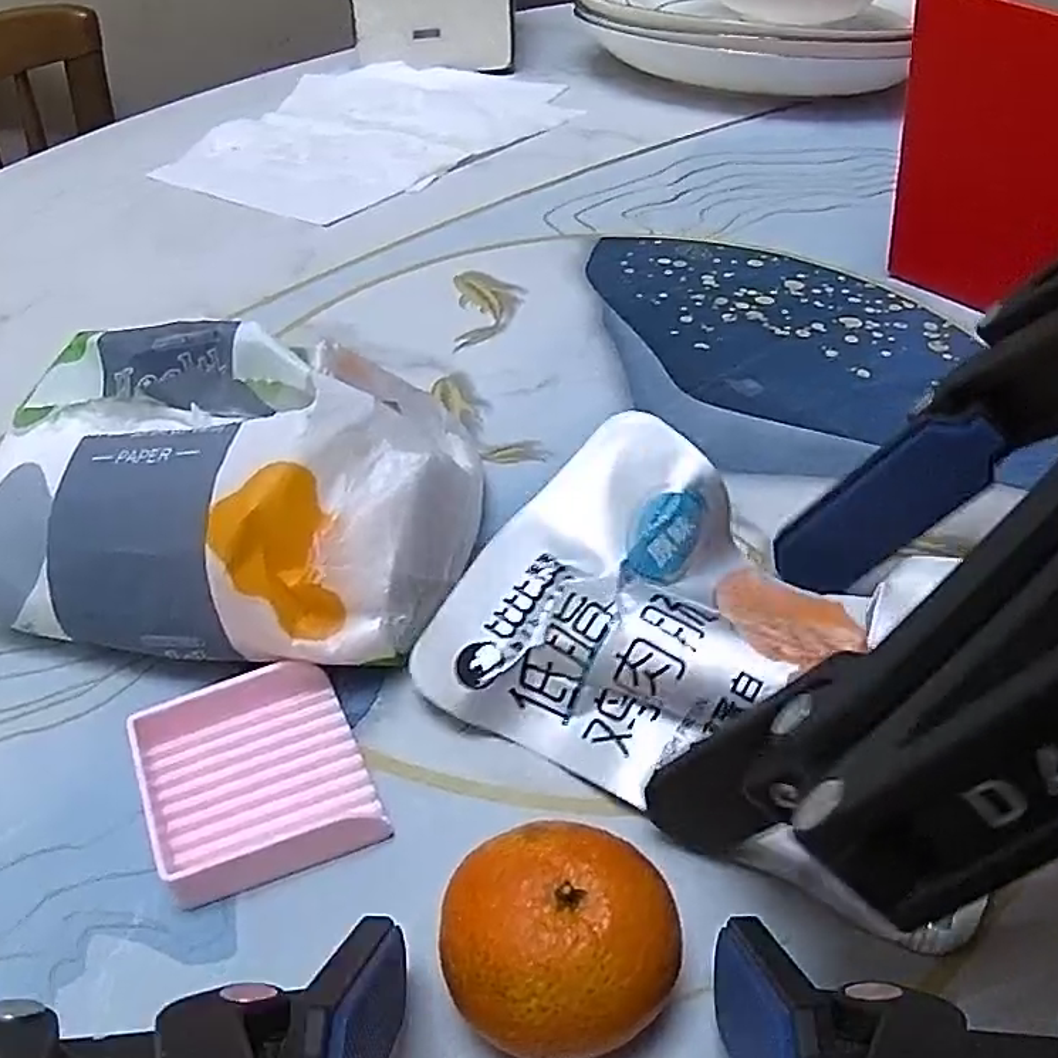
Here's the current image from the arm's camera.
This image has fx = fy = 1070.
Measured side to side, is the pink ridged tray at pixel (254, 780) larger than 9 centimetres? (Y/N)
N

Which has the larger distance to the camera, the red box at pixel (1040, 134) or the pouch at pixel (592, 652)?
The red box

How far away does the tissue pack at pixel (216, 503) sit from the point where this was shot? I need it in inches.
8 inches

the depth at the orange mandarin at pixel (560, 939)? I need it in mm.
137 millimetres

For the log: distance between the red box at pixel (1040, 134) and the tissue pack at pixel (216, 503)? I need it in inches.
10 inches

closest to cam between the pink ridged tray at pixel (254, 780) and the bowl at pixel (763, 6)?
The pink ridged tray

